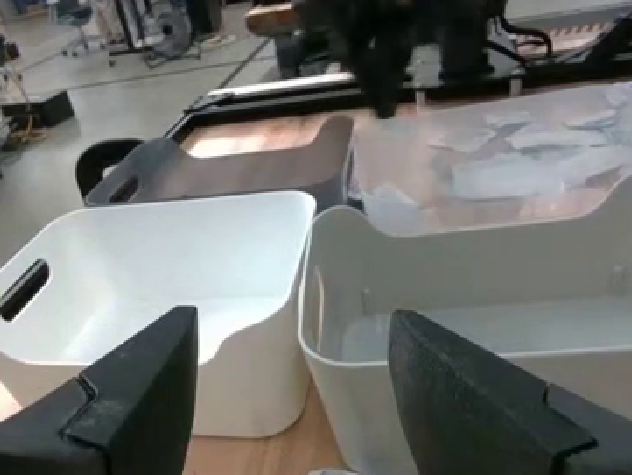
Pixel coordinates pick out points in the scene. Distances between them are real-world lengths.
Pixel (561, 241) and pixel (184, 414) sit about 0.31 m from each other.
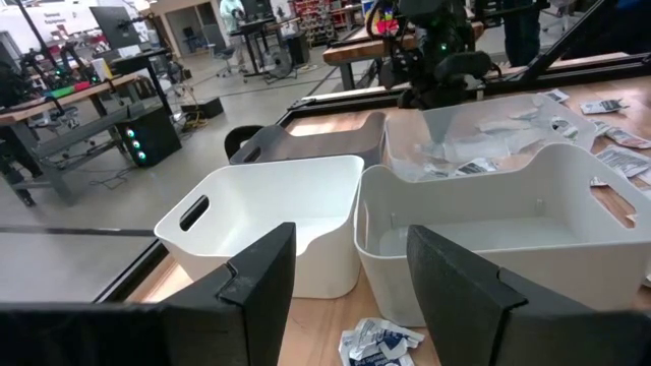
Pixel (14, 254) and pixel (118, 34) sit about 2.03 m from each other.
